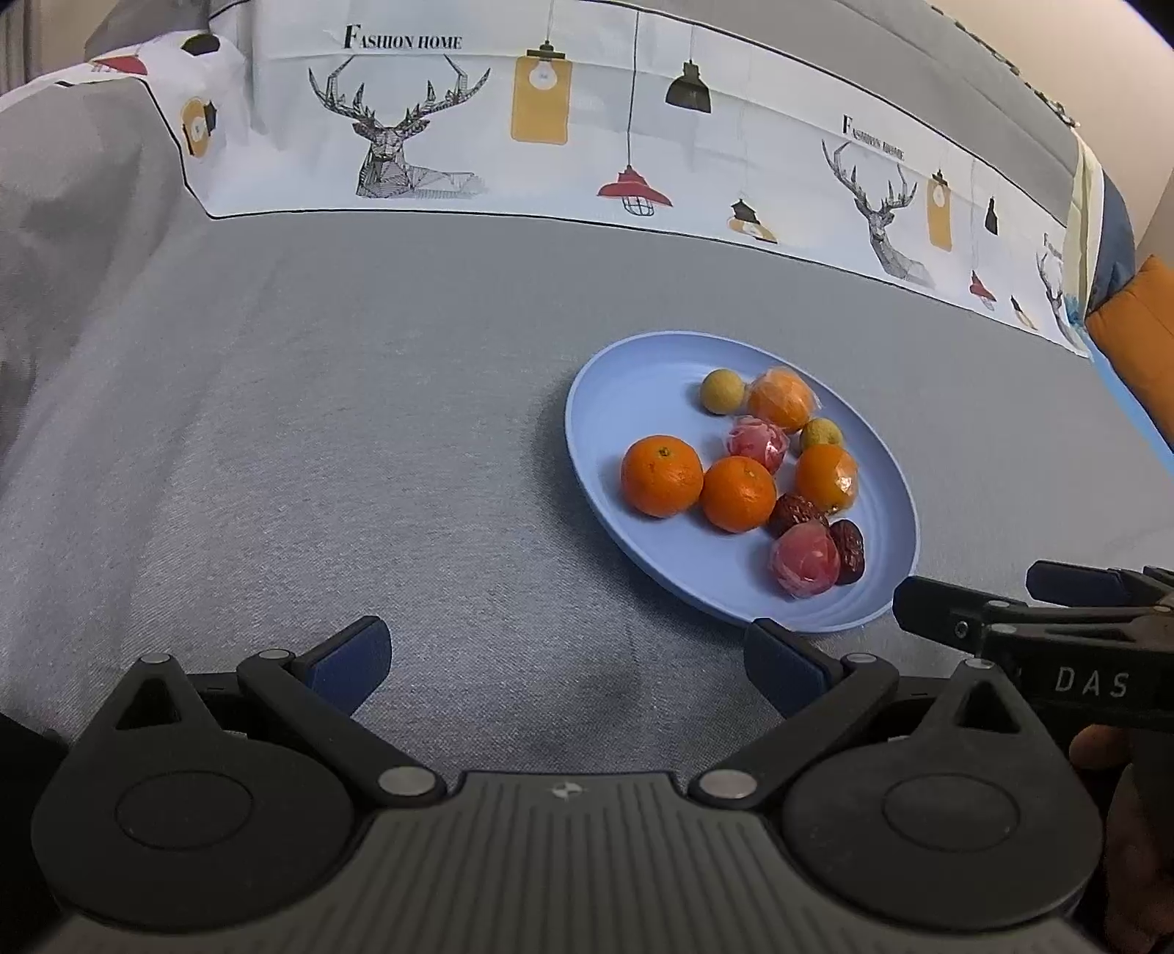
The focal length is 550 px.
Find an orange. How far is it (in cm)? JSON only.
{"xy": [662, 475], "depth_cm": 23.6}
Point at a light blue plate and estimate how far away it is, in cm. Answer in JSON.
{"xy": [637, 389], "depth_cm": 30.4}
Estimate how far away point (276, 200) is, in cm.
39.6
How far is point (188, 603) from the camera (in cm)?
17.6
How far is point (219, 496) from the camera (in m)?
0.21
